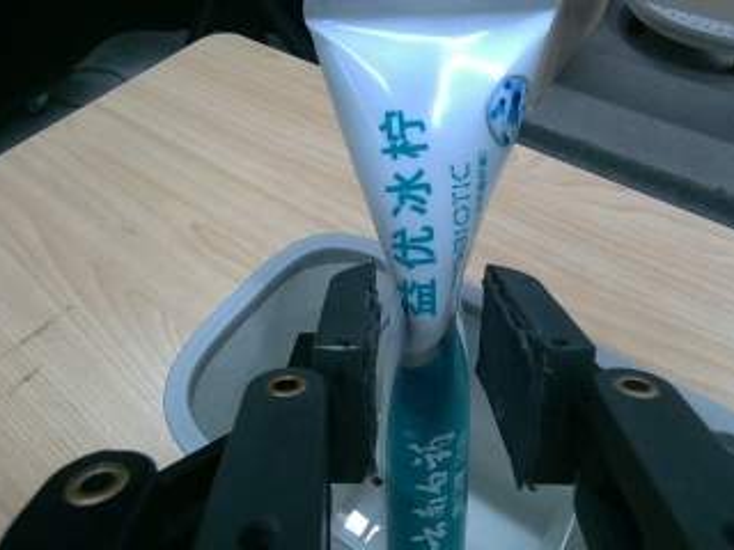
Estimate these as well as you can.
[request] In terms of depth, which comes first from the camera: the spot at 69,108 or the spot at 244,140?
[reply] Pretty sure it's the spot at 244,140.
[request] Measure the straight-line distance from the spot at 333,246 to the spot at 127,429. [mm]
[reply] Just about 151 mm.
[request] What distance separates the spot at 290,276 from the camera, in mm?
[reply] The spot at 290,276 sits about 151 mm away.
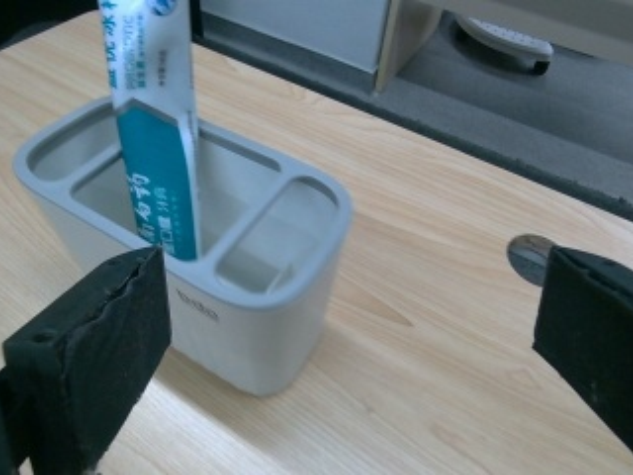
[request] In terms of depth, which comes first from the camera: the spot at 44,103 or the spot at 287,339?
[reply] Pretty sure it's the spot at 287,339.
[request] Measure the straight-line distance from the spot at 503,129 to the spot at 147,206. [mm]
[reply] Just about 1405 mm.
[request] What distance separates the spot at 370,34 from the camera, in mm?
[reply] The spot at 370,34 sits about 1360 mm away.
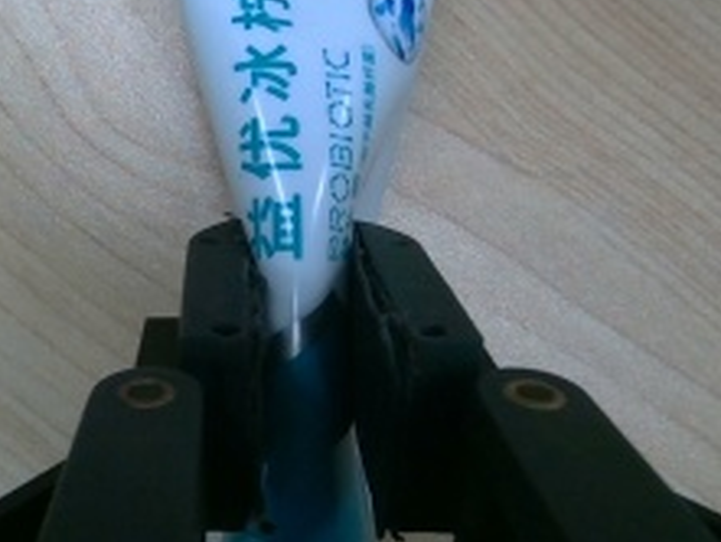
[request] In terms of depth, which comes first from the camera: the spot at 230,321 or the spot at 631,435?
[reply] Pretty sure it's the spot at 230,321.
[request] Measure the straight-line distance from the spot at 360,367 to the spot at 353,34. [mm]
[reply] Just about 41 mm.
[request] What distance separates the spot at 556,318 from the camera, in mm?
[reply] The spot at 556,318 sits about 129 mm away.
